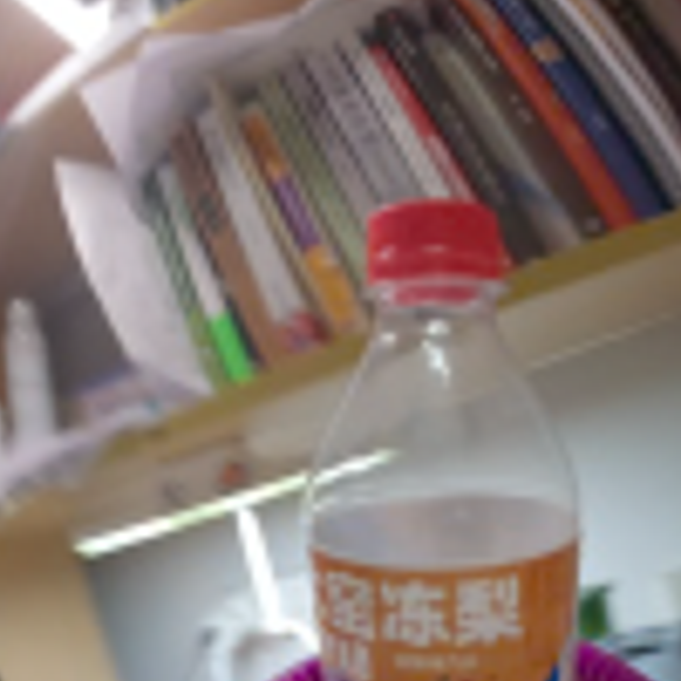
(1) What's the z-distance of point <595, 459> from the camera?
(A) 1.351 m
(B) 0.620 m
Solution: (B) 0.620 m
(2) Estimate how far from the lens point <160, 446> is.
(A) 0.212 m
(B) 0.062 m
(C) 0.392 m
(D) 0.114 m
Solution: (C) 0.392 m
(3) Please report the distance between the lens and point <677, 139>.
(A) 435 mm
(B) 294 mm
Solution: (B) 294 mm
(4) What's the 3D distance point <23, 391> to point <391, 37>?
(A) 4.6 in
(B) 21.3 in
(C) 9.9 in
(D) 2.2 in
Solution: (B) 21.3 in
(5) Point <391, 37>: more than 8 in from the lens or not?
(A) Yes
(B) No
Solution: (A) Yes
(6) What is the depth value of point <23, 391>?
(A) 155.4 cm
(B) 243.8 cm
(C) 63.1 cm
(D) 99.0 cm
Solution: (C) 63.1 cm
